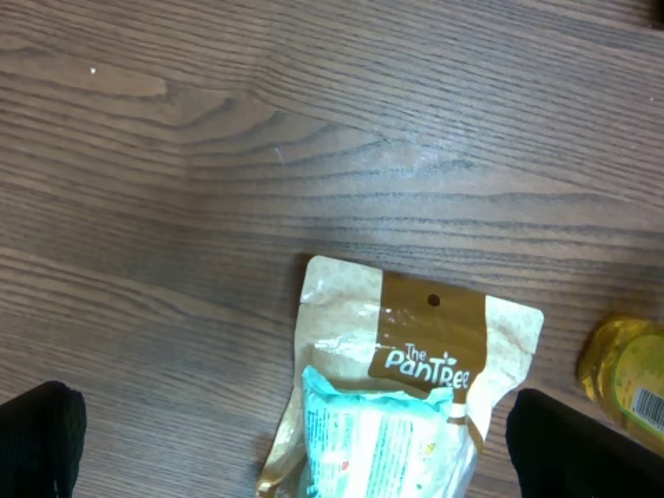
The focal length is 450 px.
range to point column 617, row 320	292 mm
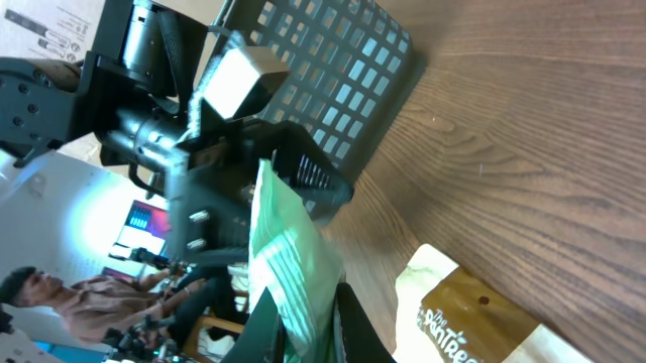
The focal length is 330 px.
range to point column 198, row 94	219 mm
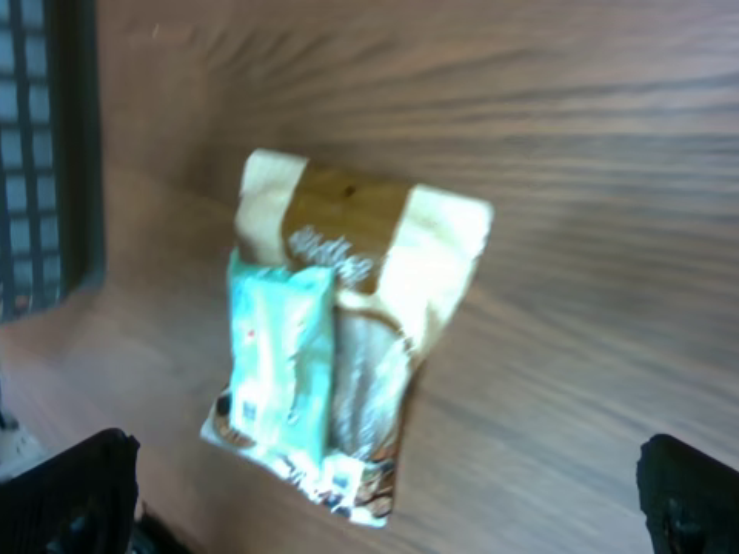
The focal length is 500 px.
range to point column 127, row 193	468 mm
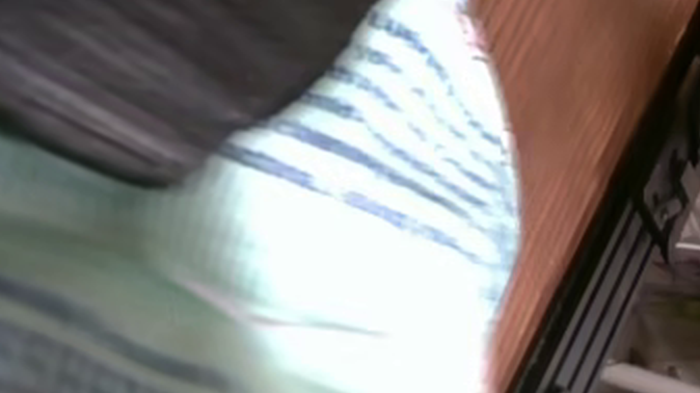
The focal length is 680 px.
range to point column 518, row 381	391 mm
